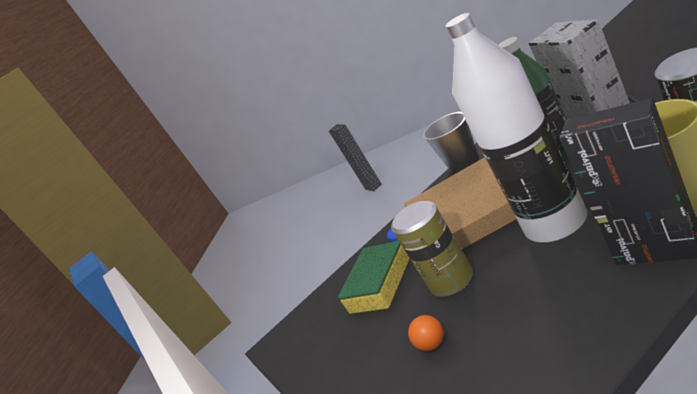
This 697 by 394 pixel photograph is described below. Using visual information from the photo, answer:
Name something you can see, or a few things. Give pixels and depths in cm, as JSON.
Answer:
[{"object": "can", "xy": [432, 249], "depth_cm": 76.1}, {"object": "ball", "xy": [426, 332], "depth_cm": 71.0}, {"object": "box", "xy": [632, 183], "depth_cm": 61.0}, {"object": "cup", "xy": [453, 143], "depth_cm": 103.2}]

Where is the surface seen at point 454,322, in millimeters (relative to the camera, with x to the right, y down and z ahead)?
(135, 159, 752)

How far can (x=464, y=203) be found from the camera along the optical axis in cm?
91.3

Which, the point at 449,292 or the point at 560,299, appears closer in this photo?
the point at 560,299

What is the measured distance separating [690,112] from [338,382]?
21.27 inches

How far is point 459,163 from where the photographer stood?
41.63 inches

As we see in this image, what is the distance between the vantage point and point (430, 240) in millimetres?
757

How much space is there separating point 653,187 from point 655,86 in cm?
43.8

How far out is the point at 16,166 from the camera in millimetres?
2560

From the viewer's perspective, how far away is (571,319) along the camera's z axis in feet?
2.15

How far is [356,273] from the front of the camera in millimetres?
903

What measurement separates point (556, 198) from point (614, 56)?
0.52 m

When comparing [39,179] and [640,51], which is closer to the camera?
[640,51]

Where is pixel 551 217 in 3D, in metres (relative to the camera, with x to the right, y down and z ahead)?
(0.262, 0.026, 0.761)

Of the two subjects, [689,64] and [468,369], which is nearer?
[468,369]

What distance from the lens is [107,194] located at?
2752mm

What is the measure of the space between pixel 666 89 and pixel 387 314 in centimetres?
47.3

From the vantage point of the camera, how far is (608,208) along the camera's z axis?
64.1 cm
